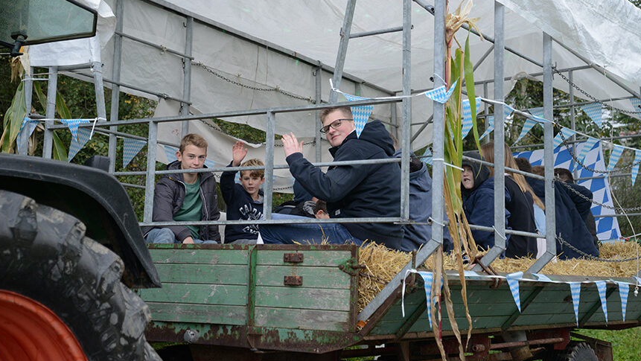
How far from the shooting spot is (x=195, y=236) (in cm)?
589

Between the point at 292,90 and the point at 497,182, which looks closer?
the point at 497,182

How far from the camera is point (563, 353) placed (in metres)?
6.41

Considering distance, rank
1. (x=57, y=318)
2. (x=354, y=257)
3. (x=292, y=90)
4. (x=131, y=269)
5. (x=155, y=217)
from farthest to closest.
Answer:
(x=292, y=90) > (x=155, y=217) > (x=354, y=257) > (x=131, y=269) > (x=57, y=318)

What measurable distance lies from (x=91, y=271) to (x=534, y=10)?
3854 mm

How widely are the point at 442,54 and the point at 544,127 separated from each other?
1.77 metres

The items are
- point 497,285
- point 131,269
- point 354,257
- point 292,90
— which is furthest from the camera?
point 292,90

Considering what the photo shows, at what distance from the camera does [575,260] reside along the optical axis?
6.19 meters

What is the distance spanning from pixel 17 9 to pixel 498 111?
3163 mm

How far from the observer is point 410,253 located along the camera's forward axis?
438cm

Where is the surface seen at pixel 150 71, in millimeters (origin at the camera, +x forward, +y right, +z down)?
(7647, -1838, -1171)

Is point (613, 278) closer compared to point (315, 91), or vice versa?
point (613, 278)

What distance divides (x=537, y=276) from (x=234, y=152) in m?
2.56

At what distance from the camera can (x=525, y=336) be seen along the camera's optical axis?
590cm

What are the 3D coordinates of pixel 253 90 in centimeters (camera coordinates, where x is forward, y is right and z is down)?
(887, -84, -112)

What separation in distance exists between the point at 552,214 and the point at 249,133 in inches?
467

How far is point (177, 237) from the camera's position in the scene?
17.7 feet

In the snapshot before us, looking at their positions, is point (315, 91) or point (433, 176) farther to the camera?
point (315, 91)

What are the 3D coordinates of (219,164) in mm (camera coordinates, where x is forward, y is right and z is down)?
(8721, -1235, -192)

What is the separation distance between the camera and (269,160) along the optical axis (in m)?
4.37

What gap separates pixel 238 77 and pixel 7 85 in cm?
716

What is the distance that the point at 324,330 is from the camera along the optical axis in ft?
12.1

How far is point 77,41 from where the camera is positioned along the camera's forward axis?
590 cm
